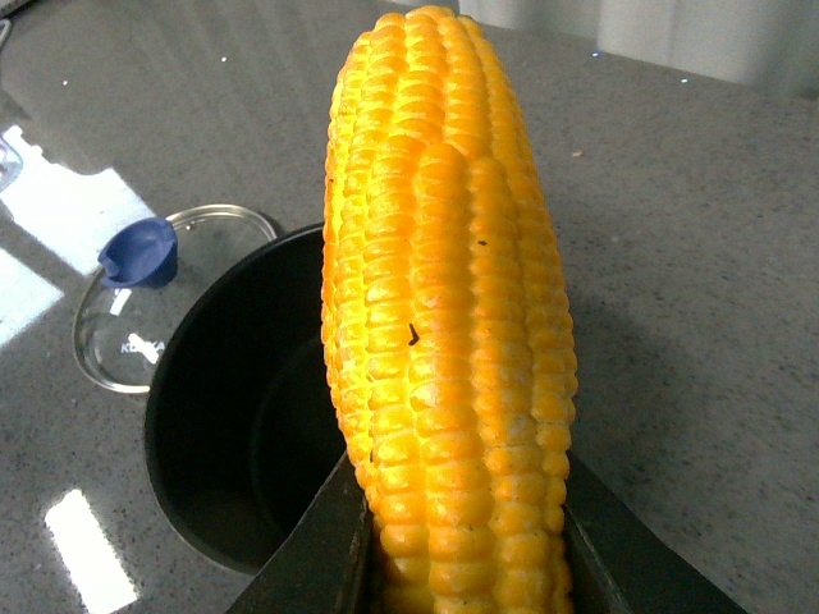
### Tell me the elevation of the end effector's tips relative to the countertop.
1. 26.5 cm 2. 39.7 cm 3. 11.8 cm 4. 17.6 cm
4. 17.6 cm

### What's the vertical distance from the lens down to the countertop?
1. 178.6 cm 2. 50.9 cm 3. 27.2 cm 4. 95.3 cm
3. 27.2 cm

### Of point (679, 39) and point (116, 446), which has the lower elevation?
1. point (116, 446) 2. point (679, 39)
1. point (116, 446)

